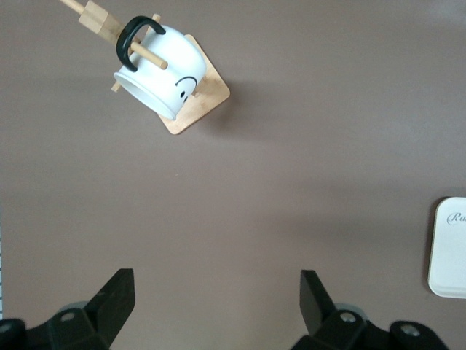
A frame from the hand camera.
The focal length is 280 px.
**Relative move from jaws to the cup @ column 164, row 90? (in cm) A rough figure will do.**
8 left; 15 up; 19 forward

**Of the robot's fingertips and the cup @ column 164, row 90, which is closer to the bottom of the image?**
the robot's fingertips

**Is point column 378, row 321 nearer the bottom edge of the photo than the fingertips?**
yes

